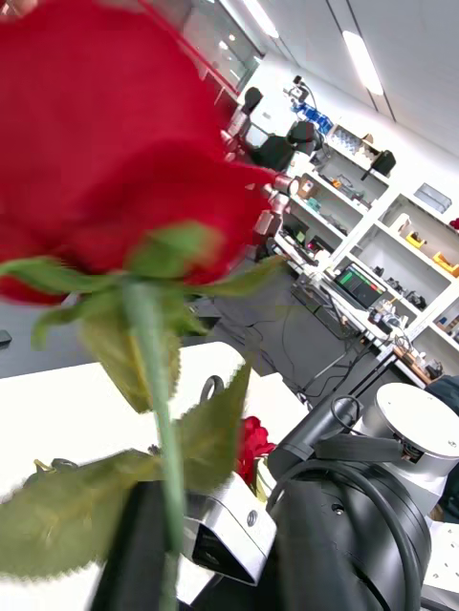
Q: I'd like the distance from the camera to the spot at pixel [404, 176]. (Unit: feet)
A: 17.2 ft
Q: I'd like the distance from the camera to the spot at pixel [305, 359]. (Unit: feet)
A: 11.3 ft
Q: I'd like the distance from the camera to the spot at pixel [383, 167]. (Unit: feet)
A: 17.2 ft
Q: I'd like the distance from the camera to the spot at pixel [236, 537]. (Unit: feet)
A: 0.5 ft
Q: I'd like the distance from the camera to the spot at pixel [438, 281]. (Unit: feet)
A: 16.3 ft
